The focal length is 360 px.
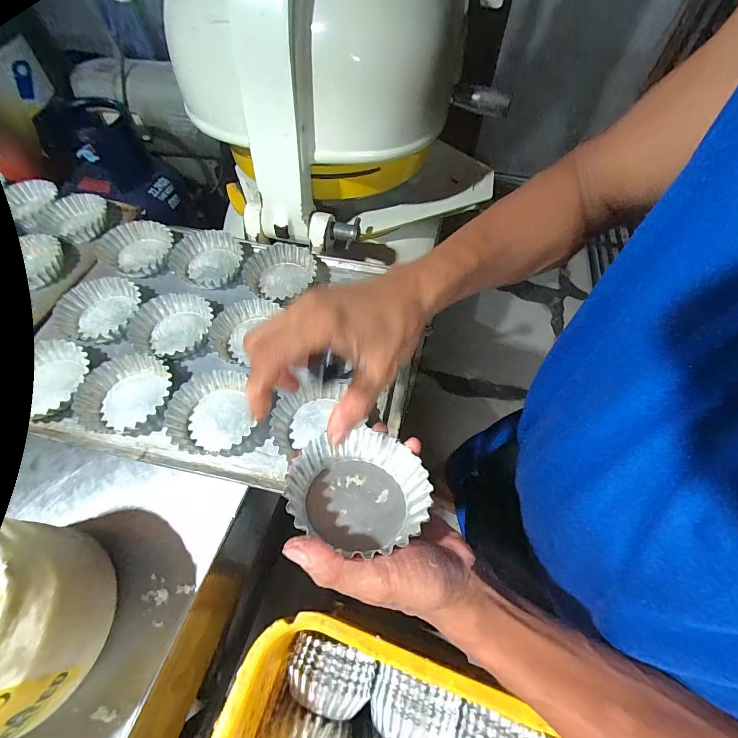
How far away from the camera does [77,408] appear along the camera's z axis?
15.70 inches

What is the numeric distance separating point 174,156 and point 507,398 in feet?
4.864

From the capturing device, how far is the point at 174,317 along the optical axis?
49.7 centimetres

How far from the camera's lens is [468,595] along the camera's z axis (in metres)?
0.234

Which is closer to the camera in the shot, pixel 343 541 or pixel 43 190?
pixel 343 541

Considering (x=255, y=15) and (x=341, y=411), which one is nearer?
(x=341, y=411)

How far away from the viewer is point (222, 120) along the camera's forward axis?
545 mm

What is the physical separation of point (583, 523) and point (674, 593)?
0.263 feet

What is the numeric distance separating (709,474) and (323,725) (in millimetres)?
437

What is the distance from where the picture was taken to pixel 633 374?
0.234m

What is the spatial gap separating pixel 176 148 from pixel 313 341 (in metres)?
1.372

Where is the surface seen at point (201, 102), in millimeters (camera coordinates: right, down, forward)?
(-249, -395, 538)

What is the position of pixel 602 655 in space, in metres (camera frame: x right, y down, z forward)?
(0.151, 0.185, 0.234)

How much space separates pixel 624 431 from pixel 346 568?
7.83 inches

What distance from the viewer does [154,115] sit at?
1.150 metres

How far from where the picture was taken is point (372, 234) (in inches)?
26.89

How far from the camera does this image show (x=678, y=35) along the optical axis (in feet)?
4.161

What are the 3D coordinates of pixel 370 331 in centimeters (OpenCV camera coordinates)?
(0.1, -2.4, 23.9)

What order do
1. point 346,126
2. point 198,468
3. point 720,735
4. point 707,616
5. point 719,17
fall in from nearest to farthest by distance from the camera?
point 707,616 < point 720,735 < point 198,468 < point 346,126 < point 719,17

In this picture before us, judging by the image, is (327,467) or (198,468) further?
(198,468)

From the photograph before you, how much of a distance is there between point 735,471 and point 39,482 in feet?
2.004

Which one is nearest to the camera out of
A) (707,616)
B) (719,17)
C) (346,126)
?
(707,616)

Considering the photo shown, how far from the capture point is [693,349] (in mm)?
194
